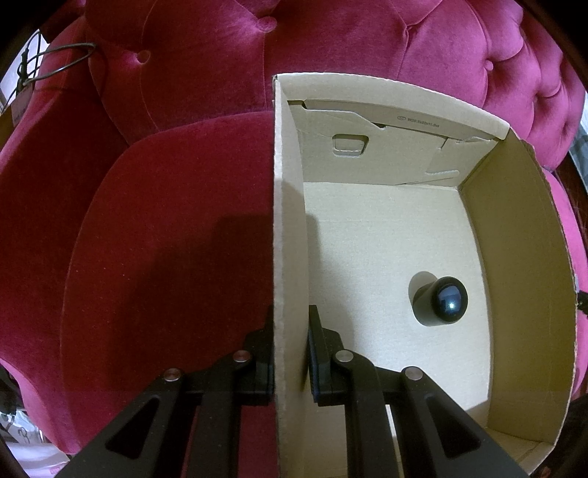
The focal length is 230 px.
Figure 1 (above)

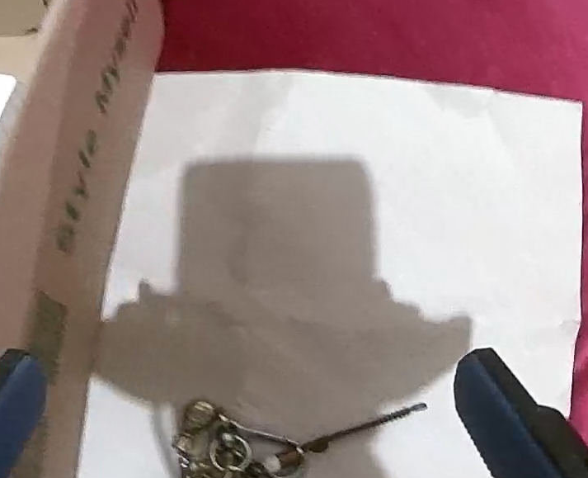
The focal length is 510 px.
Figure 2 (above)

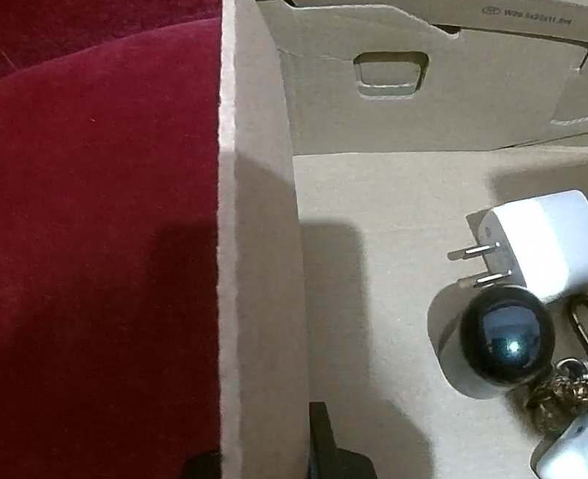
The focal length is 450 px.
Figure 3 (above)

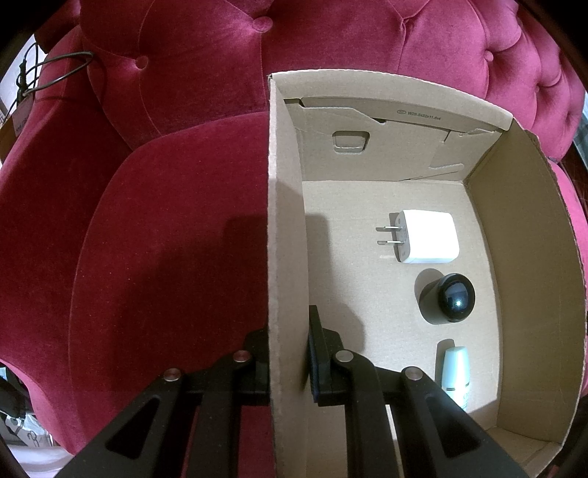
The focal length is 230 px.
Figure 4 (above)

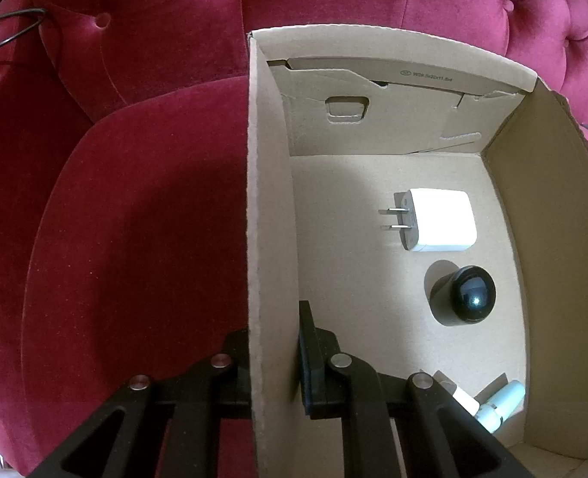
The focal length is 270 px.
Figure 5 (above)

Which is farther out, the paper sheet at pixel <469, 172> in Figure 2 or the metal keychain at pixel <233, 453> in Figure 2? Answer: The paper sheet
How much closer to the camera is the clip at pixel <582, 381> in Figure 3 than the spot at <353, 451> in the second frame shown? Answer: 70 mm
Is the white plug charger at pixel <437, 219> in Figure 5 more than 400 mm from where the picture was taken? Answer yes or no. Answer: No
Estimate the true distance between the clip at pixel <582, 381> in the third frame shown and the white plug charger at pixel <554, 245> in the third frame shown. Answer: About 56 mm
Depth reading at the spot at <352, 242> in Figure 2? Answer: About 247 mm
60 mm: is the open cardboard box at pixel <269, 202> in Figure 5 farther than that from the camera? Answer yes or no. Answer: Yes
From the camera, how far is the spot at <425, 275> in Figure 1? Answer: About 181 mm
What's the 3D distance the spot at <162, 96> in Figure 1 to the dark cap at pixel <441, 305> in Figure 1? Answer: About 419 mm
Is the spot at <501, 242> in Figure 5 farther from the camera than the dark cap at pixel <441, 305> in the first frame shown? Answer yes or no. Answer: Yes
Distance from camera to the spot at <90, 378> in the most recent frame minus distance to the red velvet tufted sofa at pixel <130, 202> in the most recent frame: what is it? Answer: About -62 mm
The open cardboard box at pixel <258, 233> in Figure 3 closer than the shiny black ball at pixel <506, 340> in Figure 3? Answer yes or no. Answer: Yes
